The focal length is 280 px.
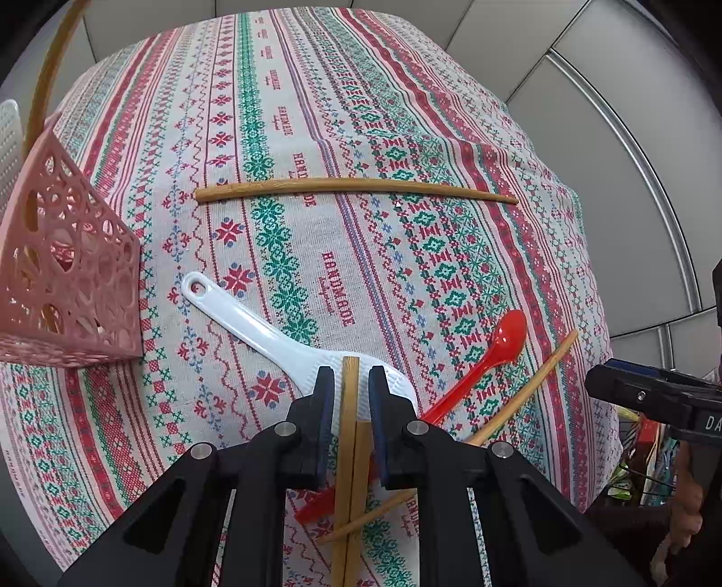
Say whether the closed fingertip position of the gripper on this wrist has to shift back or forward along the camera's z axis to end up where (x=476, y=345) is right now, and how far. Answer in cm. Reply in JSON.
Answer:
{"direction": "forward", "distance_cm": 2.6}

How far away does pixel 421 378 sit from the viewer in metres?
0.14

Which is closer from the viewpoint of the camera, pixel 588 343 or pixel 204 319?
pixel 204 319

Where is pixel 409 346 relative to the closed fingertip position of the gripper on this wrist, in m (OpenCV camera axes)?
(0.031, -0.013, 0.017)

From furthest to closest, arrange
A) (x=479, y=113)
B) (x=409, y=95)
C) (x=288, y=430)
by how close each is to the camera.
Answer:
(x=479, y=113) → (x=409, y=95) → (x=288, y=430)

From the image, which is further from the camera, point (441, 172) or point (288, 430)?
point (441, 172)

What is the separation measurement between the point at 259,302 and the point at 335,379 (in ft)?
0.18

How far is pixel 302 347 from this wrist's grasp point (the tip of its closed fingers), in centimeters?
2.8

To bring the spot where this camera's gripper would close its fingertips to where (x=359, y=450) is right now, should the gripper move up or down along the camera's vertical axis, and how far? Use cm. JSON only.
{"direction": "down", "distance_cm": 3.4}

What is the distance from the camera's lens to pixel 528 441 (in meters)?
0.15

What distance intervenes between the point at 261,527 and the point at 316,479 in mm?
24

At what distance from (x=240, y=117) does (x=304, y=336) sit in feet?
0.58

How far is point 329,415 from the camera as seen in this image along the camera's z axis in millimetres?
94

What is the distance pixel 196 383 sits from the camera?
118 millimetres

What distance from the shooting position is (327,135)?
0.578 feet

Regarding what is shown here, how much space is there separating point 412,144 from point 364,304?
0.13 m

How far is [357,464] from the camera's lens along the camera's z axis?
0.12 meters

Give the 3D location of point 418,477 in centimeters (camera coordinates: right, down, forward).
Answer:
(1.8, 4.7, 6.3)

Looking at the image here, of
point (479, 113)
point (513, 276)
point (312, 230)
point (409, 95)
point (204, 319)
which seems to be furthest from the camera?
point (479, 113)

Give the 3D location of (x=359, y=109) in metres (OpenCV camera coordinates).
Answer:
(0.006, -0.166, 0.192)

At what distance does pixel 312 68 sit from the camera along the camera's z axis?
197 millimetres

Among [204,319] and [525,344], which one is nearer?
[204,319]

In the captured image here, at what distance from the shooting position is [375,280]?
15.1 centimetres

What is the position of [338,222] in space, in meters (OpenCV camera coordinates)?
(-0.008, -0.047, 0.154)

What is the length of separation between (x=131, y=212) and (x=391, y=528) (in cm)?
24.7

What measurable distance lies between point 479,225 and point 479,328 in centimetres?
7.4

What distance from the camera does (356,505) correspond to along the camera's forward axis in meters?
0.11
